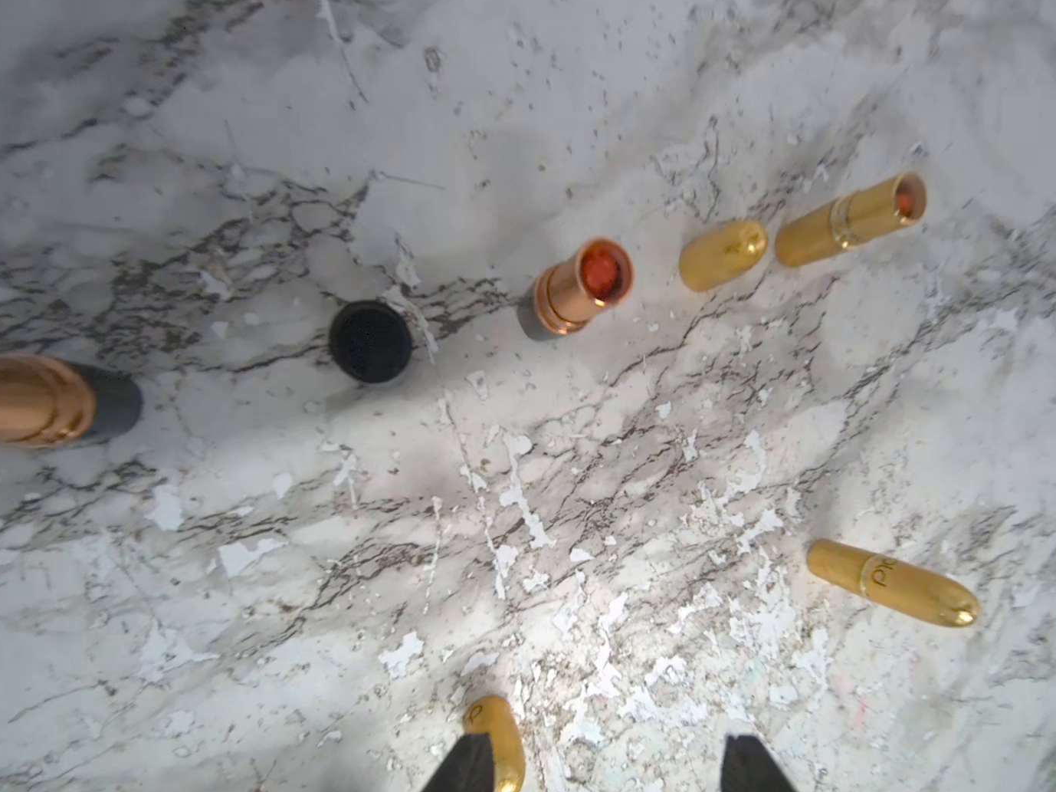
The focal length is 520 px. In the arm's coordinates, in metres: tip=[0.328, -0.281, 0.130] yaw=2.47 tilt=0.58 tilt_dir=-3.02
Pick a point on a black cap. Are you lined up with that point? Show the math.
Black cap: pixel (363, 357)
Where the gripper would land: (485, 590)
Offset right in the picture ~ -0.038 m
Offset up in the picture ~ 0.073 m
Picture right, in the arm's axes = (cos(yaw), sin(yaw)) = (cos(2.47), sin(2.47)) = (-0.783, 0.622)
Picture up, in the arm's axes = (-sin(yaw), cos(yaw)) = (-0.622, -0.783)
Move = offset right * picture right + offset up * picture up = -0.038 * (-0.783, 0.622) + 0.073 * (-0.622, -0.783) = (-0.016, -0.081) m
New position = tip + move = (0.328, -0.281) + (-0.016, -0.081) = (0.312, -0.362) m
Length of the move = sqrt((-0.016)**2 + (-0.081)**2) = 0.083 m
Lined up (within 0.02 m)? 0.083 >= 0.02, so no
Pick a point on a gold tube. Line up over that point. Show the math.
Gold tube: pixel (884, 208)
Where the gripper would land: (485, 590)
Offset right in the picture ~ 0.123 m
Offset up in the picture ~ 0.125 m
Picture right, in the arm's axes = (cos(yaw), sin(yaw)) = (cos(2.47), sin(2.47)) = (-0.783, 0.622)
Picture up, in the arm's axes = (-sin(yaw), cos(yaw)) = (-0.622, -0.783)
Move = offset right * picture right + offset up * picture up = 0.123 * (-0.783, 0.622) + 0.125 * (-0.622, -0.783) = (-0.174, -0.021) m
New position = tip + move = (0.328, -0.281) + (-0.174, -0.021) = (0.154, -0.302) m
Length of the move = sqrt((-0.174)**2 + (-0.021)**2) = 0.175 m
Already lined up (within 0.02 m)? 0.175 >= 0.02, so no
